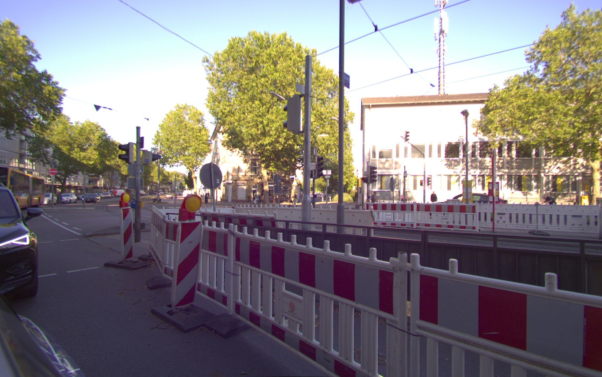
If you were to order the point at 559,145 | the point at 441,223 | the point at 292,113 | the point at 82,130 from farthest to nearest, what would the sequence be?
the point at 82,130 > the point at 559,145 > the point at 441,223 > the point at 292,113

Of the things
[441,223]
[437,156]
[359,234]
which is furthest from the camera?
[437,156]

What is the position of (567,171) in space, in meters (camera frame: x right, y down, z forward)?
(29.65, -1.67, 34.15)

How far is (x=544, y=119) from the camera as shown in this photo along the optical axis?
85.7 ft

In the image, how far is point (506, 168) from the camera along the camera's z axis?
3531cm

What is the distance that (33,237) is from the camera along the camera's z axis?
437 centimetres

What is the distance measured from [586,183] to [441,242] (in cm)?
4097

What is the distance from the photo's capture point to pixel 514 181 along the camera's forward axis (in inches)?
1402

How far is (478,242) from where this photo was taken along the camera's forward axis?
989 cm

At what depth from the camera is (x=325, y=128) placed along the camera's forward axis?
45.8m

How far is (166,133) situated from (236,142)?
1271 inches

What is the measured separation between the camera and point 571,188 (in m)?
34.3

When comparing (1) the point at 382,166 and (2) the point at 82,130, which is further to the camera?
(2) the point at 82,130

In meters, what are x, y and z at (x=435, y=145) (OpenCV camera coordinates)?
(16.33, -4.78, 36.78)

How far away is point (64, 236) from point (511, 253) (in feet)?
45.2

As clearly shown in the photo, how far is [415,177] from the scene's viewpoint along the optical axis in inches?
1483

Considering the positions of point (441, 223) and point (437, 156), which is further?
point (437, 156)

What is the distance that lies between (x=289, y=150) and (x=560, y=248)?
115 ft

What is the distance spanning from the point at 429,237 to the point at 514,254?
11.2 ft

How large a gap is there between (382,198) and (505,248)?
29526 millimetres

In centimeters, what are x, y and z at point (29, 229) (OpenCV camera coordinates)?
(-385, 59, 451)

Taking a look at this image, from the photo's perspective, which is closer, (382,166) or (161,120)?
(382,166)

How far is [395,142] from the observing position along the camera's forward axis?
3768 centimetres
